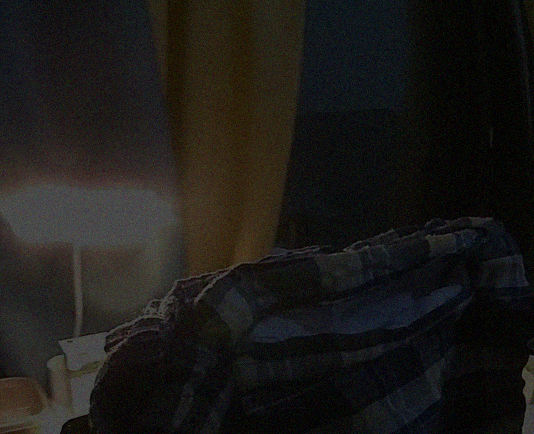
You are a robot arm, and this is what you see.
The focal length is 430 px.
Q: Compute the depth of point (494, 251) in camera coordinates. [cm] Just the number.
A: 19.4
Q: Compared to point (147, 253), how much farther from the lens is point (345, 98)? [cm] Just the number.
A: 61.6
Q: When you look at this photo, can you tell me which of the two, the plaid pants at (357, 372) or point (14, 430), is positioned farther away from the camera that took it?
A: point (14, 430)
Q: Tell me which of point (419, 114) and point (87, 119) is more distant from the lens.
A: point (419, 114)
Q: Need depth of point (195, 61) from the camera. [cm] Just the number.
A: 54.5
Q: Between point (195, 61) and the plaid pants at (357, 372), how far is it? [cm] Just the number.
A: 49.5
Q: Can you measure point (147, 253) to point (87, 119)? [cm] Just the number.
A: 18.3
